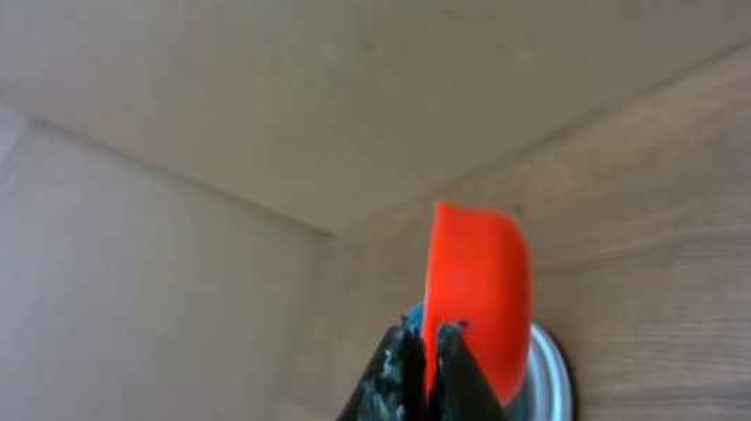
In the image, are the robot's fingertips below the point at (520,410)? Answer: no
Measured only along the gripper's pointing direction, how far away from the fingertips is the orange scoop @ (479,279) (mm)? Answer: 23
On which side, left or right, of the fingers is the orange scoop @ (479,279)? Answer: right
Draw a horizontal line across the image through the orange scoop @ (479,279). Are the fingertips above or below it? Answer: below
